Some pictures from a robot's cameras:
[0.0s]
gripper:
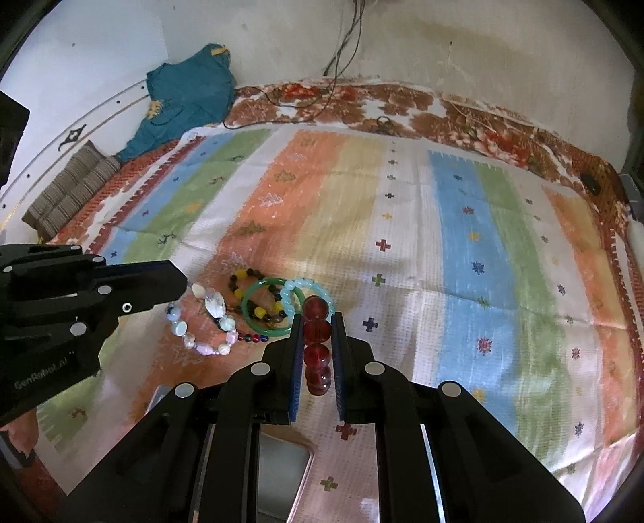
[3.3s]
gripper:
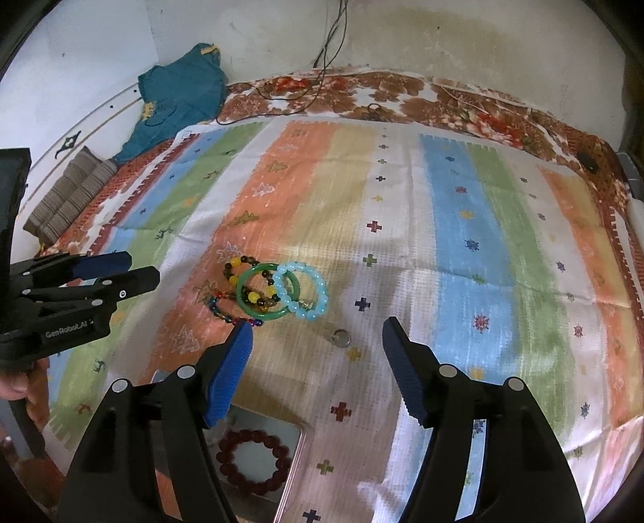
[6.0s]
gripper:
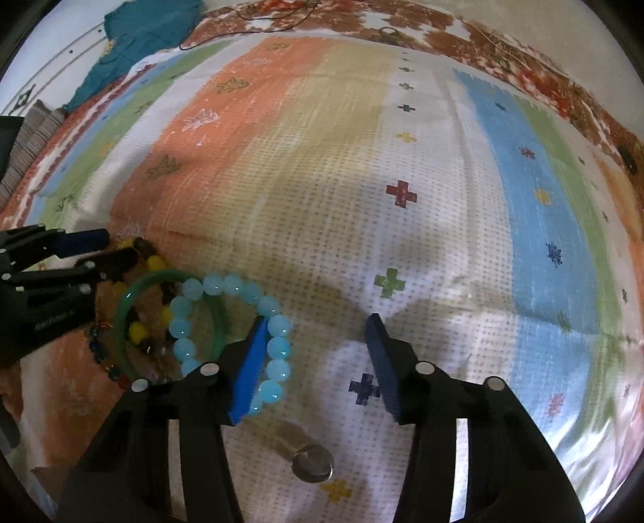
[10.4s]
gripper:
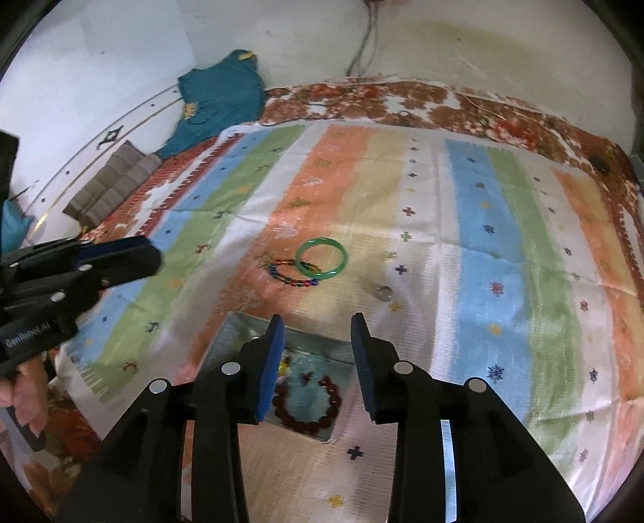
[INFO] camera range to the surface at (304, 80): 0.85 m.
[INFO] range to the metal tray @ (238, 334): 0.25 m.
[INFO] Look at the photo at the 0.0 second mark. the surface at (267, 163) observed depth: 0.47 m.
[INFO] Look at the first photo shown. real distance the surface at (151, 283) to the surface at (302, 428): 0.19 m.
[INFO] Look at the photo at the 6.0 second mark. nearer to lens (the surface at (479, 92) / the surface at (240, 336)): The surface at (240, 336).
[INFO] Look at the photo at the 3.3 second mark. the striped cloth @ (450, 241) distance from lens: 0.30 m.
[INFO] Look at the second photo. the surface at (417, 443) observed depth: 0.17 m.
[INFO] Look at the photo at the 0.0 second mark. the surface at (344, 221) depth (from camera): 0.36 m.
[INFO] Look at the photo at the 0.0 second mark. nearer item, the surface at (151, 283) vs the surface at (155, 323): The surface at (151, 283).
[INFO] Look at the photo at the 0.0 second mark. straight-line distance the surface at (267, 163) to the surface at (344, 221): 0.23 m.
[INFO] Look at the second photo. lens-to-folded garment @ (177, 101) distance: 0.63 m.
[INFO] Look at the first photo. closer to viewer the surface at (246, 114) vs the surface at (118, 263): The surface at (118, 263).
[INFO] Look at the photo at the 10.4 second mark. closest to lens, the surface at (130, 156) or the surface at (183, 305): The surface at (183, 305).
